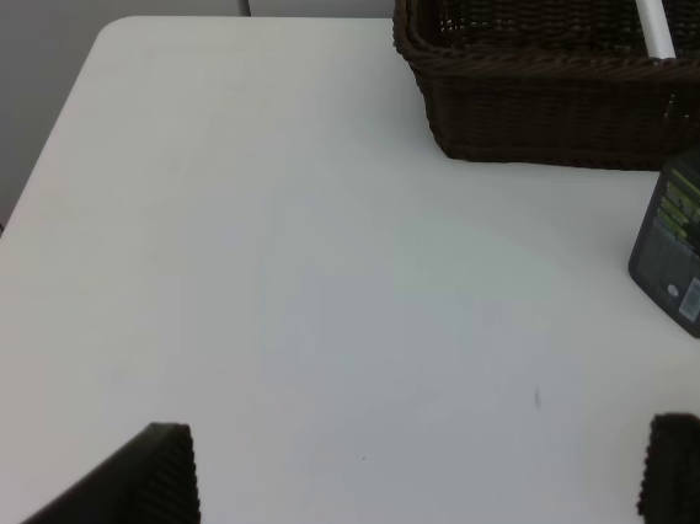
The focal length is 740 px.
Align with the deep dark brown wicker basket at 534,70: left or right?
right

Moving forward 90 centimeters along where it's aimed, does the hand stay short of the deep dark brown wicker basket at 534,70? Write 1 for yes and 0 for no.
0

